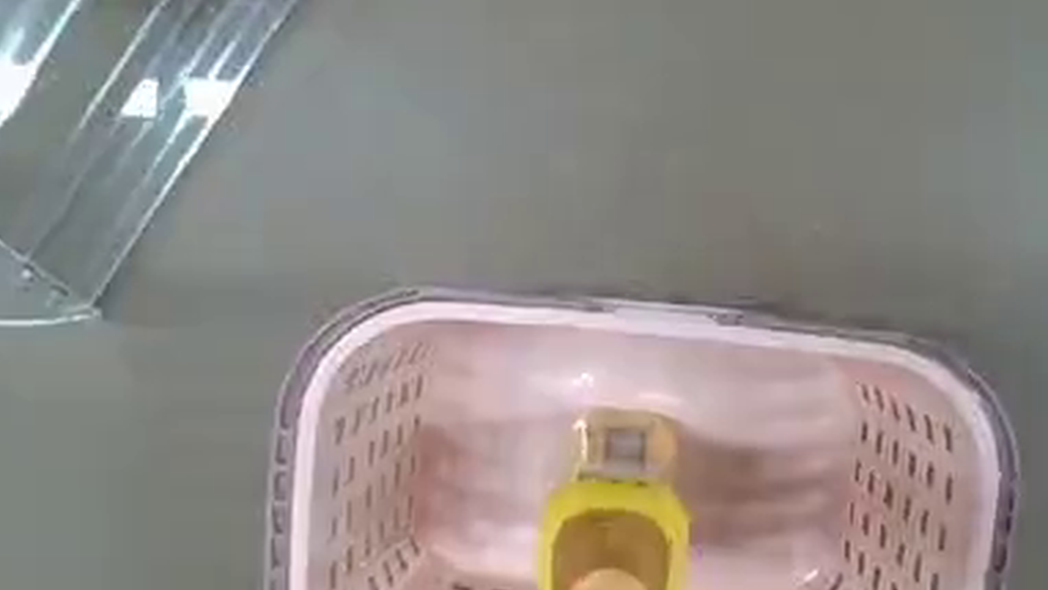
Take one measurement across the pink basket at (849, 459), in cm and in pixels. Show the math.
Actual span ≈ 29.9 cm
Opposite edges: (271, 506), (1004, 570)
Span in the image = sqrt((1004 - 271)^2 + (570 - 506)^2) = 736 px
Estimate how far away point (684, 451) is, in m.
0.595
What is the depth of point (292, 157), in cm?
57.2
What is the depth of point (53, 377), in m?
0.590
